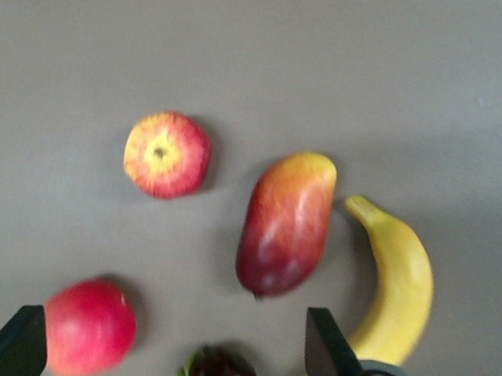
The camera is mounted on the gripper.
How far into the scene is the banana, counting from the camera? A rough figure will do.
0.34 m
Shift the hand to face the apple @ (168, 150): how much over and up or down? A rough figure will do.
left by 0.02 m; up by 0.06 m
Do the fingers need to come up or go down in the wrist cam's view to aim at the banana?
down
How far is the banana displaced sideways from the gripper fingers? A rough figure will do.
right by 0.15 m
